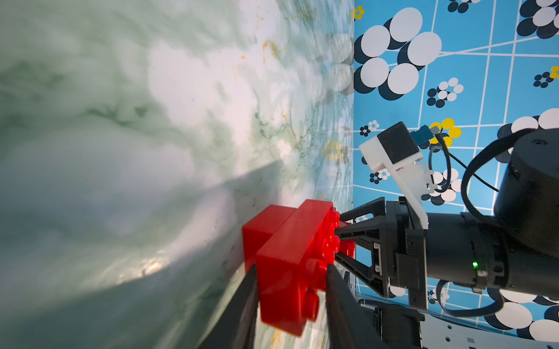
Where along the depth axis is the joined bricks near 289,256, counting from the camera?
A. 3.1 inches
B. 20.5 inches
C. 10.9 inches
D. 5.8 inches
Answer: A. 3.1 inches
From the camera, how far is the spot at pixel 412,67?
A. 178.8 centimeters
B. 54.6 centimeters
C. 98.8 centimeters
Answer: B. 54.6 centimeters
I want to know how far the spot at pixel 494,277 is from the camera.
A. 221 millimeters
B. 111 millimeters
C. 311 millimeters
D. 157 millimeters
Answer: D. 157 millimeters
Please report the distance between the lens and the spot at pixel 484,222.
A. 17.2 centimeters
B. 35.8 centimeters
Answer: A. 17.2 centimeters
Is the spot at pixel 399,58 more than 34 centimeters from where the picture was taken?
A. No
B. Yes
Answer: B. Yes
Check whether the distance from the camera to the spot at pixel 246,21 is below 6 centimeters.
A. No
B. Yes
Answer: A. No
